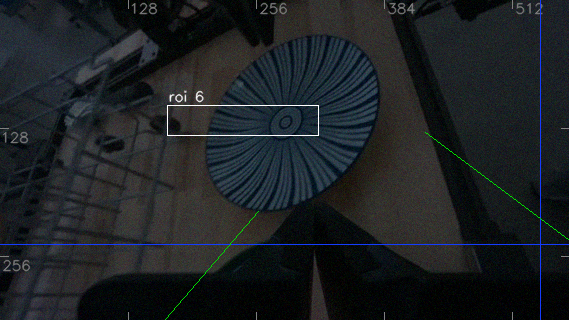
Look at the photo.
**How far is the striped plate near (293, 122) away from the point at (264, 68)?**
Approximately 0.093 m.

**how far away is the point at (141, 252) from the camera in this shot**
Approximately 0.382 m.

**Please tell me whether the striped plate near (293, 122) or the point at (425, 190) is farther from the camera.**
The striped plate near (293, 122).

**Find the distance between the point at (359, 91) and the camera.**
Approximately 0.277 m.

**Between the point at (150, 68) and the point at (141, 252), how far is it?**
Approximately 0.349 m.

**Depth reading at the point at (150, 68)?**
Approximately 0.546 m.

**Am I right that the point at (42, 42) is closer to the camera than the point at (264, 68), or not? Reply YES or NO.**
NO.

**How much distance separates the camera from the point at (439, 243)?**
Approximately 0.224 m.

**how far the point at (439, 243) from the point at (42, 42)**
Approximately 5.518 m.

